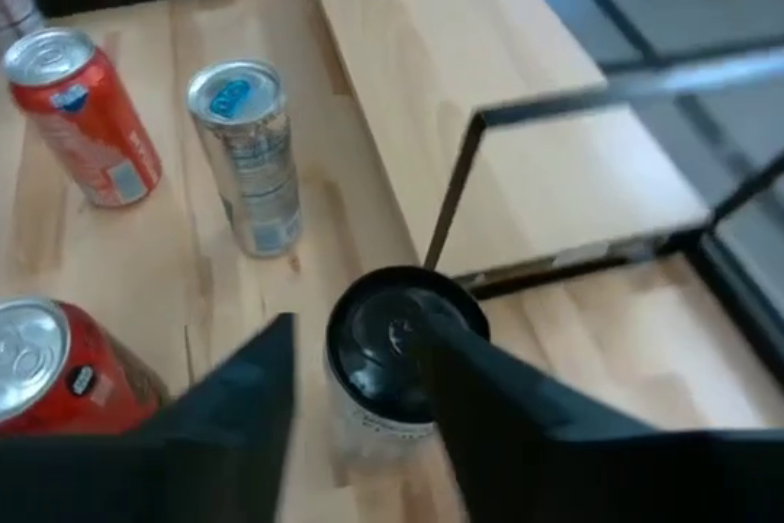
Prompt: For the slowest grab of the orange can at (68, 89), should the gripper parked at the left or right edge of the picture be used?
Response: right

Prompt: If the image were mistakenly rotated 180 degrees, which side of centre would the orange can at (68, 89) land on, right or left?
Response: right

Prompt: If you ran np.flipud on the photo, which side would the red cola can at (39, 375) appear on, right or left?
Response: left

